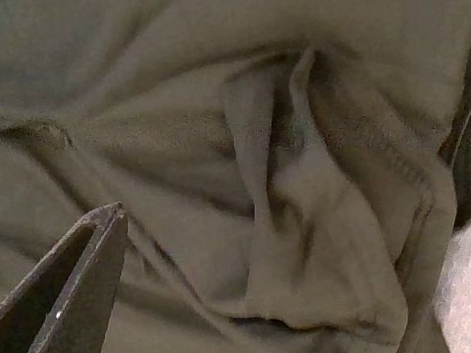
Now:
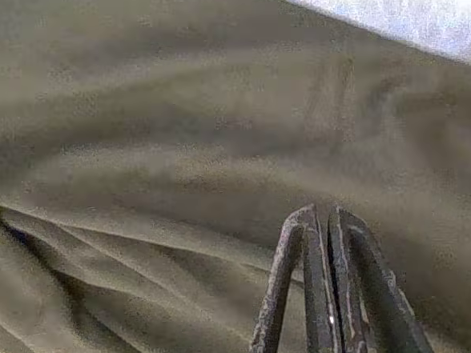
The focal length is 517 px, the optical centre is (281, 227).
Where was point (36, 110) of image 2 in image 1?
out of view
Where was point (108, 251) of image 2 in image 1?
out of view
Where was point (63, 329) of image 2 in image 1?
out of view
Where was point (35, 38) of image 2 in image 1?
out of view
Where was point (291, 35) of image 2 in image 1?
out of view
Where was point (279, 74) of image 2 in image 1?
out of view
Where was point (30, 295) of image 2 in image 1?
out of view
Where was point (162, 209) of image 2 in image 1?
out of view
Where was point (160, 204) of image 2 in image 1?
out of view
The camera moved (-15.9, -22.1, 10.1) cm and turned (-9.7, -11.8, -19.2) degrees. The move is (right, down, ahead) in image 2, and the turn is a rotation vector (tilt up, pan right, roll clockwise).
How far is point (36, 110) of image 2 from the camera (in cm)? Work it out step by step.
In image 1: out of view, so can't triangulate
Depth ≈ 19.0 cm
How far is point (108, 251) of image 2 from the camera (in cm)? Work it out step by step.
In image 1: out of view, so can't triangulate
Depth ≈ 18.7 cm
